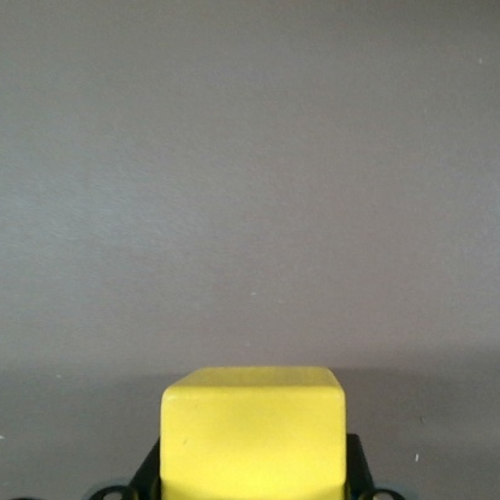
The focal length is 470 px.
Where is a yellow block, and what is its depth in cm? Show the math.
Position in the image: (251, 462)
Endpoints: (160, 470), (345, 470)
Span in pixels = 345 - 160 = 185 px
True span ≈ 4.7 cm
Depth = focal length · true span / span in pixels = 470 · 4.7 / 185 = 11.9 cm
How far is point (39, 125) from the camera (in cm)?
21.9
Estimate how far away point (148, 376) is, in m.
0.217
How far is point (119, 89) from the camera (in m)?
0.216
